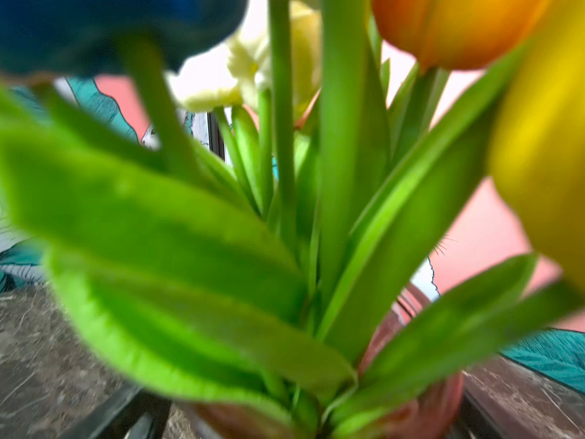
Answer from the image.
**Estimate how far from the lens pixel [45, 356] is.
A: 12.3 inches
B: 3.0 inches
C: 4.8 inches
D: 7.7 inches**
A

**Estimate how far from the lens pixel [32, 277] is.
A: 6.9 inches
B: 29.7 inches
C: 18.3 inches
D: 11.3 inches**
C

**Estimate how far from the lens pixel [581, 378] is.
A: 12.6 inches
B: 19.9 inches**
A

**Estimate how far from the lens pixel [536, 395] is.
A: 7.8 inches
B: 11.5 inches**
B

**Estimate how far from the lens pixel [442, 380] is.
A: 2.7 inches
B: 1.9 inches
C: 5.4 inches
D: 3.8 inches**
A

